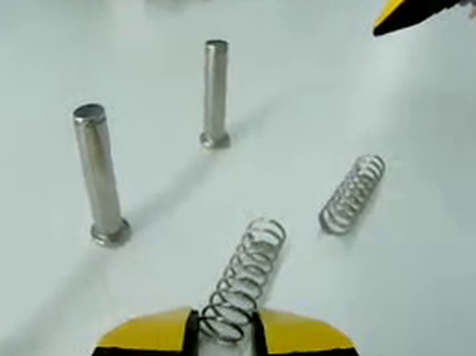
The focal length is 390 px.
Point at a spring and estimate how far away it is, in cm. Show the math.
Position in the image: (240, 272)
Edge pixels: (224, 269), (267, 291)
Size in the image = sqrt((267 - 224)**2 + (291 - 269)**2) = 48 px
Real size ~ 1.8 cm
Depth = focal length * real size / size in the image = 390 * 1.8 / 48 = 14.6 cm
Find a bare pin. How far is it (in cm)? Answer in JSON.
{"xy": [98, 176], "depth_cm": 13.6}
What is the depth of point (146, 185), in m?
0.188
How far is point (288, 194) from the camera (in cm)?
18.5
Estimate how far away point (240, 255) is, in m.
0.150
